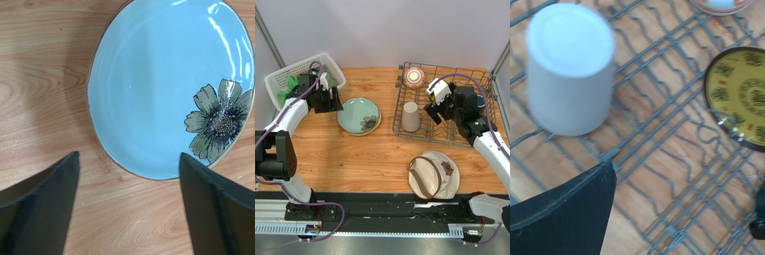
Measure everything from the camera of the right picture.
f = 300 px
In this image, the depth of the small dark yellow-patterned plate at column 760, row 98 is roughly 33.9 cm.
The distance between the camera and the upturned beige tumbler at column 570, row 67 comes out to 22.1 cm.
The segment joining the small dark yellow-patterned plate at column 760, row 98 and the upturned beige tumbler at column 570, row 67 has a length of 22.9 cm.
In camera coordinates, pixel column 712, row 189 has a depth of 38.3 cm.
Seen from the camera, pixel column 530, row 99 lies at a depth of 30.4 cm.
